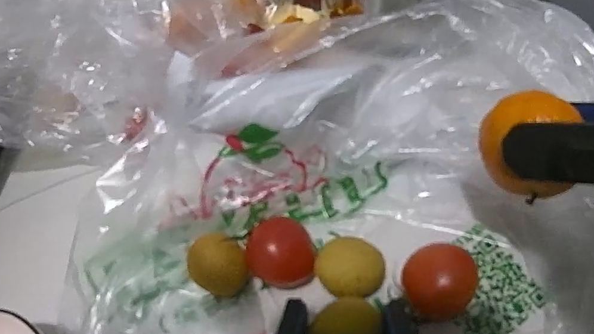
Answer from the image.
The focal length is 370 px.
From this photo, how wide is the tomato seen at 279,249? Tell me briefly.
In reality, the tomato seen at 279,249 is 27 mm wide.
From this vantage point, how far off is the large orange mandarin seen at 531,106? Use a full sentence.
The large orange mandarin seen at 531,106 is at a depth of 113 mm.
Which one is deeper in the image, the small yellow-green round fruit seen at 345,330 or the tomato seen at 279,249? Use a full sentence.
Between the tomato seen at 279,249 and the small yellow-green round fruit seen at 345,330, the greater distance from the camera belongs to the tomato.
